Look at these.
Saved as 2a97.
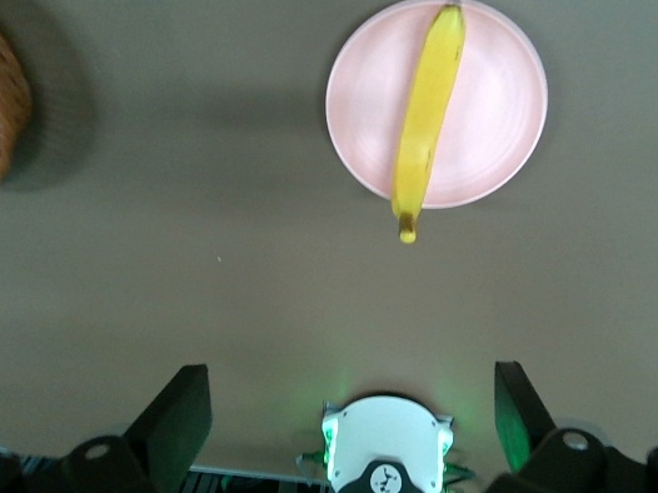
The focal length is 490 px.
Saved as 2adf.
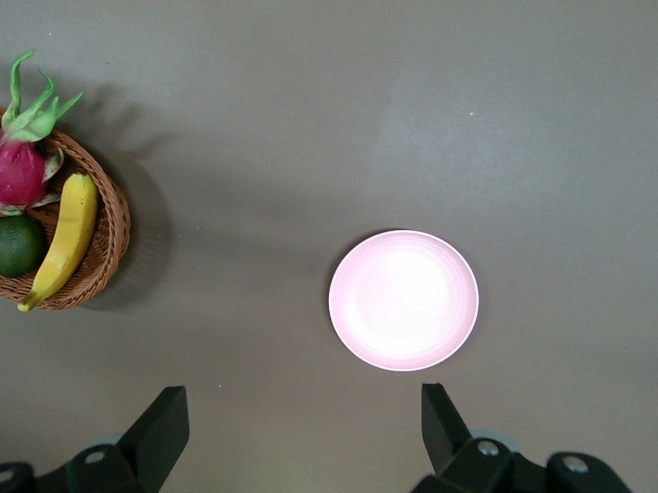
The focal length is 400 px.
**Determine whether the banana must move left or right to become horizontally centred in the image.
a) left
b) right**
b

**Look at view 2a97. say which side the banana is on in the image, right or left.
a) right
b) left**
a

